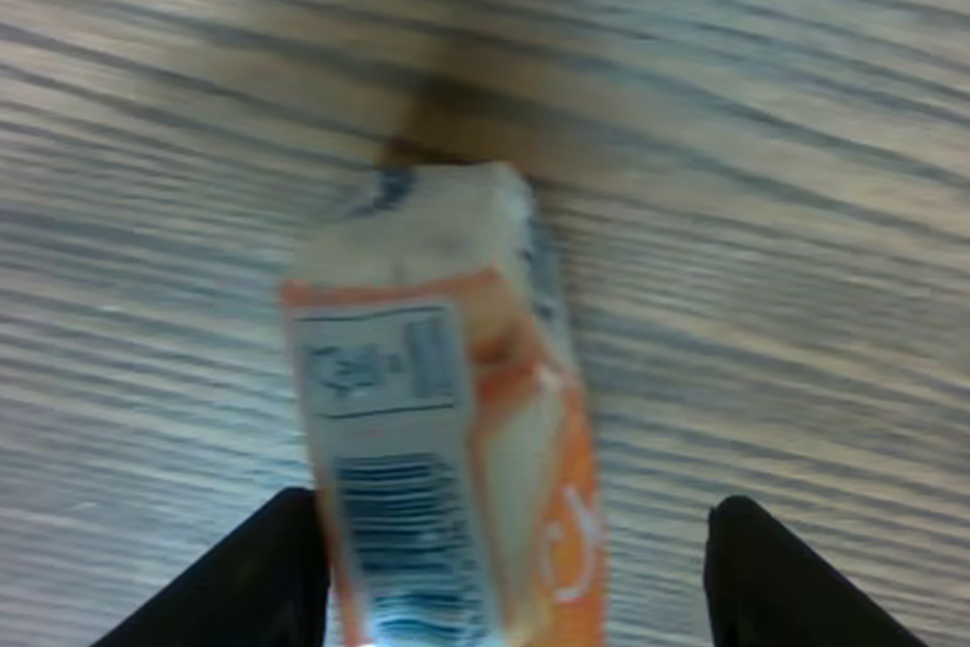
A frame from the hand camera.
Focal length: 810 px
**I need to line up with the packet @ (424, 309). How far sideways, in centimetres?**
1.1 cm to the left.

